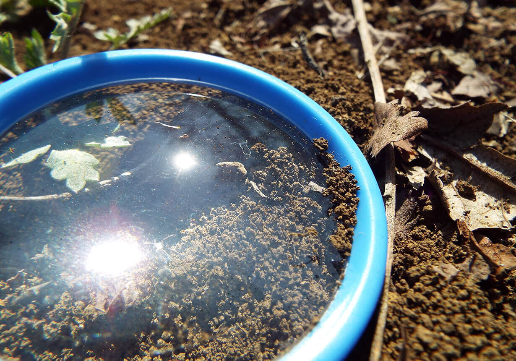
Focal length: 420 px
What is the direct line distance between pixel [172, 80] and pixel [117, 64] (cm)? 1.6cm
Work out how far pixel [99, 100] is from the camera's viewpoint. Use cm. 11.9cm
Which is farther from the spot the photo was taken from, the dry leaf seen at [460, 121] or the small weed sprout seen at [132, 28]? The small weed sprout
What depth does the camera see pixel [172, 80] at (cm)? 12.5cm
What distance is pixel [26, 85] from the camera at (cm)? 11.1cm
